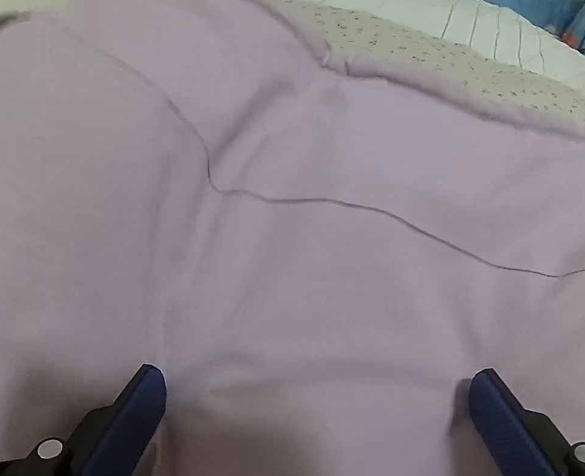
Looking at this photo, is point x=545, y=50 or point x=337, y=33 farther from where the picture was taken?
Point x=545, y=50
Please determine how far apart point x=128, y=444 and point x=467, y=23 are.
0.834 m
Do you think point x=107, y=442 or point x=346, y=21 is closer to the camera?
Point x=107, y=442
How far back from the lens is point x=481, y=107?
0.214 m
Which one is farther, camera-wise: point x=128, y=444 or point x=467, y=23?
Point x=467, y=23
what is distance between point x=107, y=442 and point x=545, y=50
0.920 m
